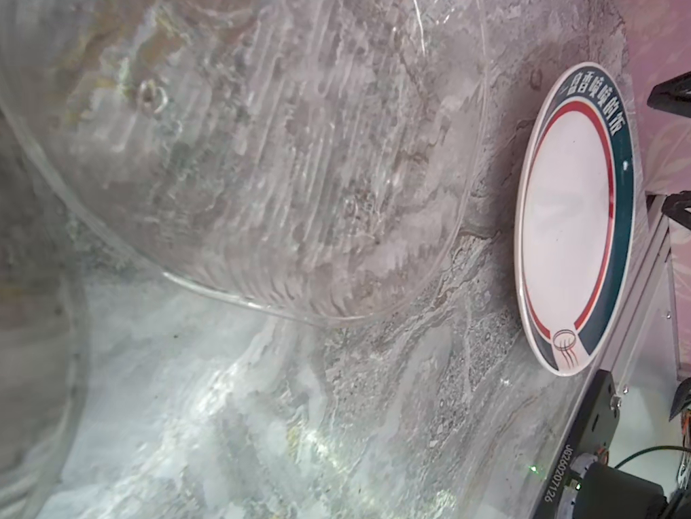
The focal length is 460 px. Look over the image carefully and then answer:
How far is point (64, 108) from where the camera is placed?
0.122 metres

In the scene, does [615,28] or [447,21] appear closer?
[447,21]

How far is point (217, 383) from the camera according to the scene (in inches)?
5.78

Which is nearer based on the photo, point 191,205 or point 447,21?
point 191,205

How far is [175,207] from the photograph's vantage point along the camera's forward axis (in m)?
0.137

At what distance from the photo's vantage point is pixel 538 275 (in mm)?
269

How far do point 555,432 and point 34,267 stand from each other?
312 millimetres

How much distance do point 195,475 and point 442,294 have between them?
0.119 meters

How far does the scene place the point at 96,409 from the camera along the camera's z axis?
128 mm

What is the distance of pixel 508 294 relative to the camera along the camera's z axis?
0.815 ft

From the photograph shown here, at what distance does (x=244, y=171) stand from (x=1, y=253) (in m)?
0.058

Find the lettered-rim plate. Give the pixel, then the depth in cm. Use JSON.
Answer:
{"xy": [574, 215], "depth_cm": 29.5}

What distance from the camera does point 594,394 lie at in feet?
1.099

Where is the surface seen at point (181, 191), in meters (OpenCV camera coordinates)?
(-0.041, -0.016, 0.138)

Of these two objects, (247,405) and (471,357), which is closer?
(247,405)

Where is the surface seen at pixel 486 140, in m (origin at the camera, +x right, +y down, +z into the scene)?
(0.071, -0.055, 0.223)

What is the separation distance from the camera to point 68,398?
0.410ft

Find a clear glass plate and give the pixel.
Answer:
[263, 108]

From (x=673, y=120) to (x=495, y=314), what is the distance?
0.323 meters
